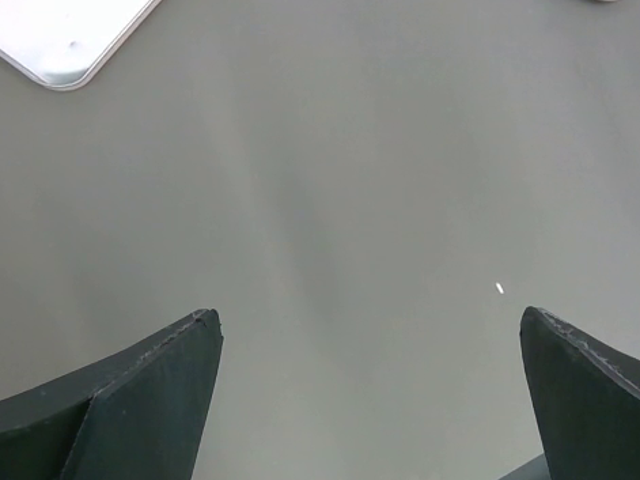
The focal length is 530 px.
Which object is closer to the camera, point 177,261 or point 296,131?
point 177,261

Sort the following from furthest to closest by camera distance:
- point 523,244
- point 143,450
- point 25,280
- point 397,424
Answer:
point 523,244, point 397,424, point 25,280, point 143,450

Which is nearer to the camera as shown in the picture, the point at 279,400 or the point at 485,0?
the point at 279,400

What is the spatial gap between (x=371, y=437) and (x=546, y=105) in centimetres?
26.5

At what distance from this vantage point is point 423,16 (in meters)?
0.367

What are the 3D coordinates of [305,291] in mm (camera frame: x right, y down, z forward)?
(-9, 32, 331)

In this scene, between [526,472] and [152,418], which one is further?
[526,472]

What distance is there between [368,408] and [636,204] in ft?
0.839

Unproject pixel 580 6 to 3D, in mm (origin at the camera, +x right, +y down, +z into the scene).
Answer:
(201, -180, 394)

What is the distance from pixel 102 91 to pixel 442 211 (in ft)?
0.727

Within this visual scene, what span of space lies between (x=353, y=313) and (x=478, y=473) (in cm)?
13.8

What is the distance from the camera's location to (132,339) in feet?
1.016

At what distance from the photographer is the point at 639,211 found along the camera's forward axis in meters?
0.385

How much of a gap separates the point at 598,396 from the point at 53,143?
0.310 meters

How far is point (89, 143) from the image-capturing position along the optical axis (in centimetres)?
31.7

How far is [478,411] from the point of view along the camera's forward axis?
345 mm

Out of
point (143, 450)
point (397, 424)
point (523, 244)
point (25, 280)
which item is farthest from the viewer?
point (523, 244)

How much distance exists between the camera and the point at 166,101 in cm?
32.8

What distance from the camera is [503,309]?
1.167ft

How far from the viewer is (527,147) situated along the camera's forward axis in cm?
37.2

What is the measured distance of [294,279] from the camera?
33.1cm

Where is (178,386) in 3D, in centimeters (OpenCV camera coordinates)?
(-3.1, 3.3, 12.0)

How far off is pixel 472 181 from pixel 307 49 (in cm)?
14.0
